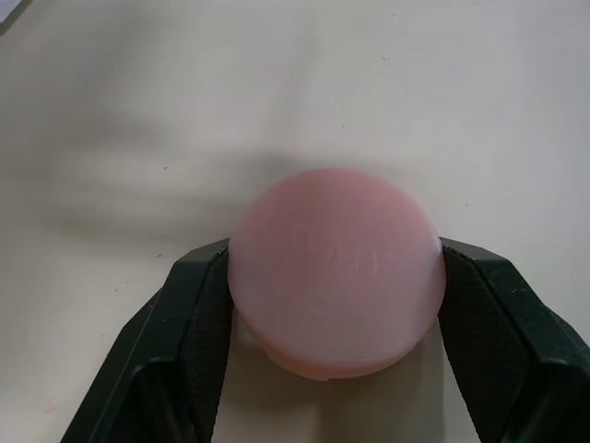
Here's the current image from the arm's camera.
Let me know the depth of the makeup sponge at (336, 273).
78 millimetres

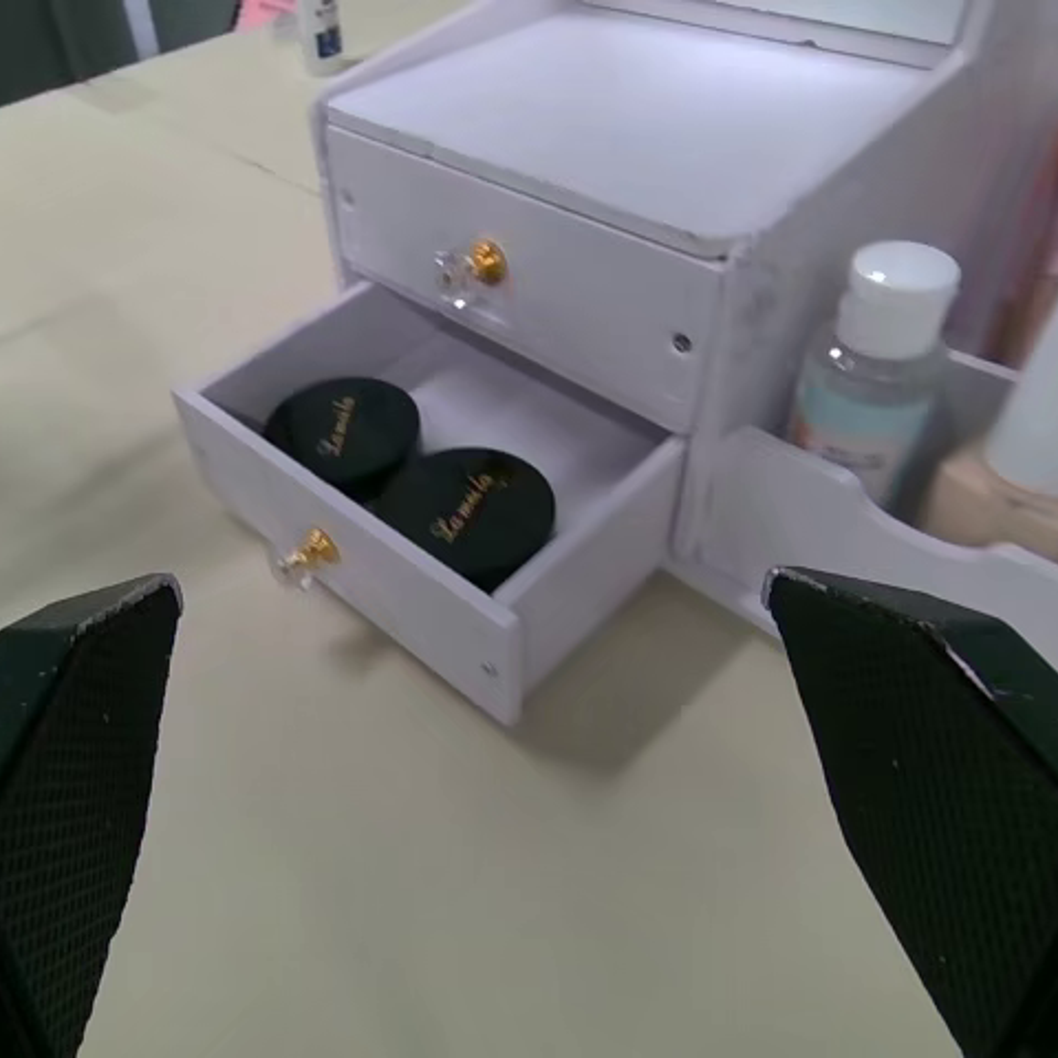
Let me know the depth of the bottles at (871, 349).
212 millimetres

